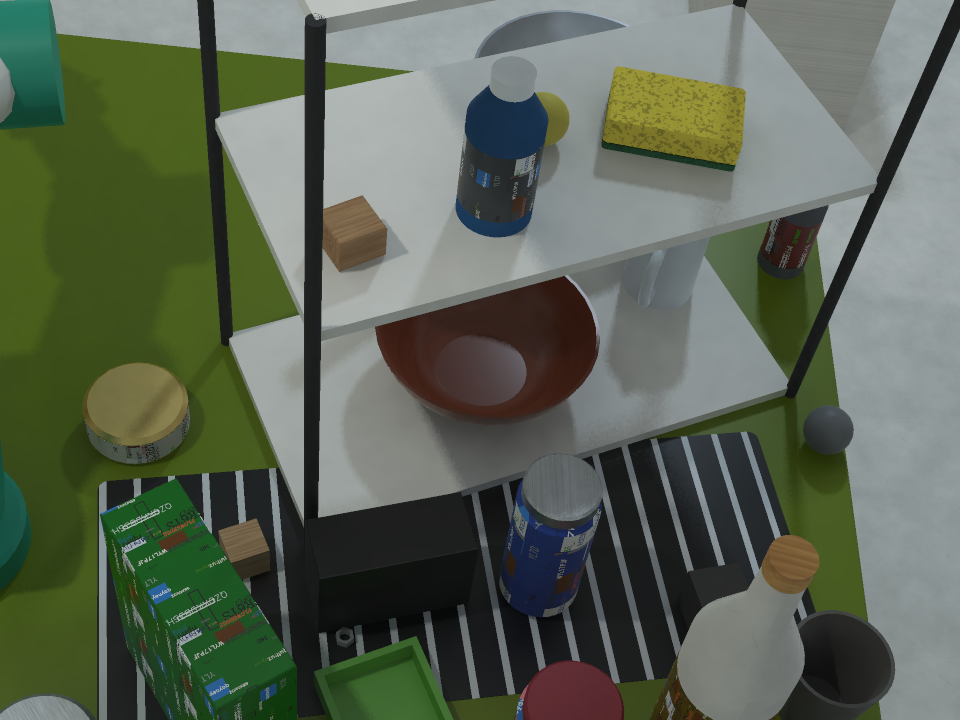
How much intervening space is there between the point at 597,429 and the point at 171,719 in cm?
43.1

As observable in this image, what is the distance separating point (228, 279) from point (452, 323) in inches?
8.13

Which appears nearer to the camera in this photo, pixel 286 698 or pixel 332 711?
pixel 286 698

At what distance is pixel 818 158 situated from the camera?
1105 mm

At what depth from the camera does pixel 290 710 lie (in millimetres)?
935

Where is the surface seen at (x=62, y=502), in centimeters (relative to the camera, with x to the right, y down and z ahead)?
(-33.6, 11.5, 116.5)

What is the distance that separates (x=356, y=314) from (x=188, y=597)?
213 millimetres

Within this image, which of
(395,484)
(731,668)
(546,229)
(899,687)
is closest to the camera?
(731,668)

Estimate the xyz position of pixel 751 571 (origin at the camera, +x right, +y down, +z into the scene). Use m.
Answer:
(0.222, 0.173, 1.187)

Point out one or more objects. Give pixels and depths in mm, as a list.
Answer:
- jar [550, 534]: 1041 mm
- nut [342, 632]: 1114 mm

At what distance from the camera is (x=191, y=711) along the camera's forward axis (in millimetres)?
953

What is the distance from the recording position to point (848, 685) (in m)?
1.109

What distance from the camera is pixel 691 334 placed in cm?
132.5

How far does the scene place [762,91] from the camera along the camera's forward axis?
3.765 ft

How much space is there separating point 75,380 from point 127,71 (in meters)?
0.398

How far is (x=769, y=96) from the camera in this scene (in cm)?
114.5

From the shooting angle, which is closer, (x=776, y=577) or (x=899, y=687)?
(x=776, y=577)

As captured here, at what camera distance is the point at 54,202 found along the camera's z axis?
1.364 m
